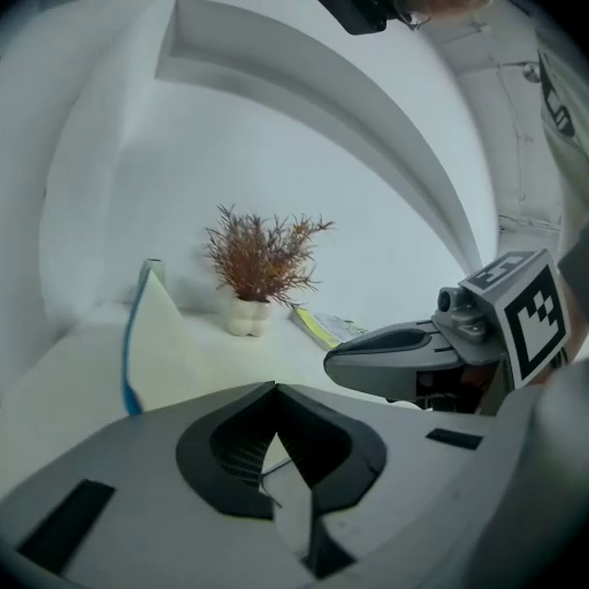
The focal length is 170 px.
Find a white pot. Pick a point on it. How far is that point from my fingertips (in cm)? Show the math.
Where the fingertips would meet: pixel (289, 374), depth ≈ 11.0 cm
White pot: pixel (247, 318), depth ≈ 34.9 cm
Ahead = object depth - fingertip depth = 34.9 - 11.0 = 23.9 cm
Right of the fingertips ≈ -6.8 cm
Down from the fingertips ≈ -0.6 cm
Straight-line distance = √(ahead² + right² + down²) = √(23.9² + (-6.8)² + (-0.6)²) = 24.9 cm
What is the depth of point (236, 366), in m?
0.267
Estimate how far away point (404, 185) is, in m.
0.575
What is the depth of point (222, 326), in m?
0.379
